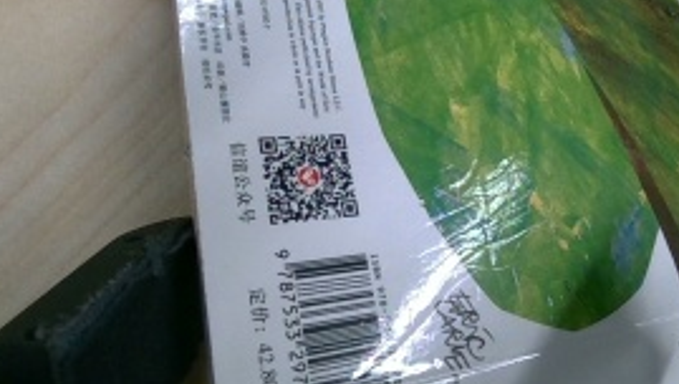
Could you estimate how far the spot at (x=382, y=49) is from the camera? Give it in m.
0.101
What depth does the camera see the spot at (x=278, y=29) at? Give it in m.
0.100
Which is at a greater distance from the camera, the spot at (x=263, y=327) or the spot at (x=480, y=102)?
spot at (x=480, y=102)
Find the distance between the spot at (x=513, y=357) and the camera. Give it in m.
0.093
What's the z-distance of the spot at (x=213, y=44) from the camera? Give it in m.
0.090
